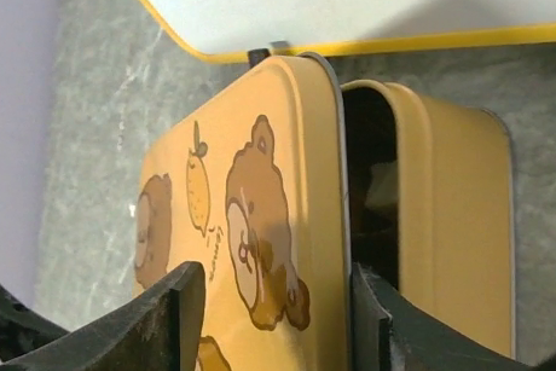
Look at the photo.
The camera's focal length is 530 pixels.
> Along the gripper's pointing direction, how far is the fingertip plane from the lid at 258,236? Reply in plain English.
The approach depth from the fingertips to the lid at 258,236 is about 0.009 m.
